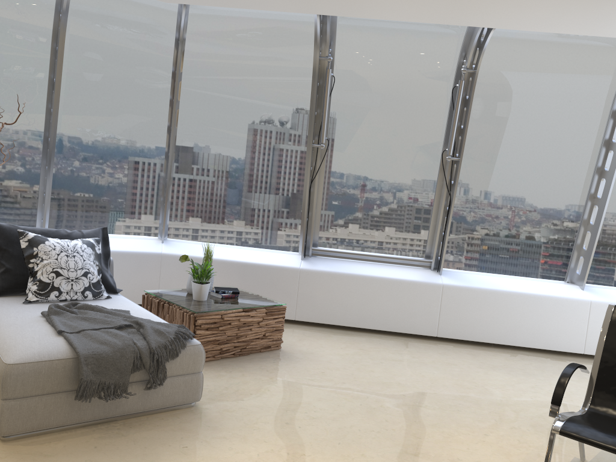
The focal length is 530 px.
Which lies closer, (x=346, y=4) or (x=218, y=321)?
(x=346, y=4)

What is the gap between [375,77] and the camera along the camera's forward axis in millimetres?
5556

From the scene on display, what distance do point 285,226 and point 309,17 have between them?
7.50ft

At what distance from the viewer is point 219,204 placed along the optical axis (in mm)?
6204

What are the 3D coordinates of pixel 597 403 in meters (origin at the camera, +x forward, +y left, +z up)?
(2.98, -1.62, -0.97)

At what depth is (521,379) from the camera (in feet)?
15.5

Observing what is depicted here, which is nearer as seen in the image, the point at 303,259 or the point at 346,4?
the point at 346,4

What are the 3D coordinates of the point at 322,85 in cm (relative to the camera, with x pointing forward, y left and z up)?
(560, -15, 153)

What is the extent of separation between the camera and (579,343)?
5.63 meters

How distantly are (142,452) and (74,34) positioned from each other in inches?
163

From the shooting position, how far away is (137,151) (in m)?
5.89

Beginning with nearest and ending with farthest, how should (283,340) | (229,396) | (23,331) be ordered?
1. (23,331)
2. (229,396)
3. (283,340)

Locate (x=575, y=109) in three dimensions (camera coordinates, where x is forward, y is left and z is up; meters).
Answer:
(5.47, -2.74, 1.25)

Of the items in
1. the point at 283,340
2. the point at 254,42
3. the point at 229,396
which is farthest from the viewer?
the point at 254,42

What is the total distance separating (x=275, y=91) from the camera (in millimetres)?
5707

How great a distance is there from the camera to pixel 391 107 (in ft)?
18.5

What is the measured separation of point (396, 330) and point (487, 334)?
3.15ft

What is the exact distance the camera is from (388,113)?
5673 millimetres

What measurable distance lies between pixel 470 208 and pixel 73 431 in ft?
14.8

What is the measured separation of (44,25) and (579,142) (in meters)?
5.46

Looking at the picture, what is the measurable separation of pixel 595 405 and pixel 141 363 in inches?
102

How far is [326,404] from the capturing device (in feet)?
12.1
